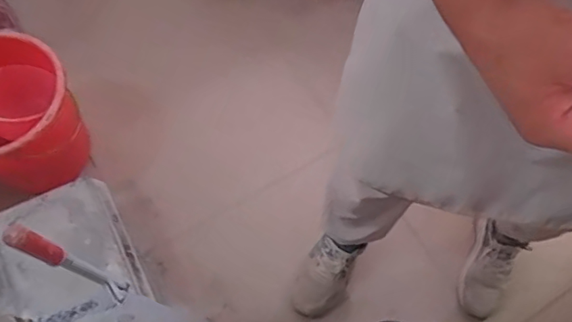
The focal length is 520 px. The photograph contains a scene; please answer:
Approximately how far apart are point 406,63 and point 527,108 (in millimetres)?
251

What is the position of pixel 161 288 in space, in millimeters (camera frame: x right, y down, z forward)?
(-300, 309, 1243)

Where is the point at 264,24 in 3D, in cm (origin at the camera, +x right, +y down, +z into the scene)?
(-7.0, -43.1, 167.7)

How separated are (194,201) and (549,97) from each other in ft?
4.03

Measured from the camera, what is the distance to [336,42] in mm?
1722

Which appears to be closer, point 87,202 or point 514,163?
point 514,163

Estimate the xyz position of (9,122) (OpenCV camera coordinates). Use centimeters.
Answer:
(-61.0, -8.5, 115.1)

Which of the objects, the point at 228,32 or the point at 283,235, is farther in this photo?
the point at 228,32

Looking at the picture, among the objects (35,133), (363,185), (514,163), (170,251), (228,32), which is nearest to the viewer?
(514,163)

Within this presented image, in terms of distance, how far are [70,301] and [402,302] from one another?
0.77 meters

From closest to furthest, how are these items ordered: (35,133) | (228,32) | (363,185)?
(363,185) → (35,133) → (228,32)

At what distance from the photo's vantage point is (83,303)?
3.460ft

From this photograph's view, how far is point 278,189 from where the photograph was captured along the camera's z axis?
139.6 centimetres

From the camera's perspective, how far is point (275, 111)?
5.675ft

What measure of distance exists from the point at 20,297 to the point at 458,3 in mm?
1071

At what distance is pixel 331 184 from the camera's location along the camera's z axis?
1.03 metres

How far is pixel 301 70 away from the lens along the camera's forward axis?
1.74m

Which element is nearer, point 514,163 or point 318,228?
point 514,163

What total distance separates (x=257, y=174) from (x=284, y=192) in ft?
0.73

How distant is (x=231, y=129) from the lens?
1.67 m

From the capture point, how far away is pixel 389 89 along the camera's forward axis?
0.60 metres

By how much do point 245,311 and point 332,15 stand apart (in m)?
0.99

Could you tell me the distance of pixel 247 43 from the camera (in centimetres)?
169.5
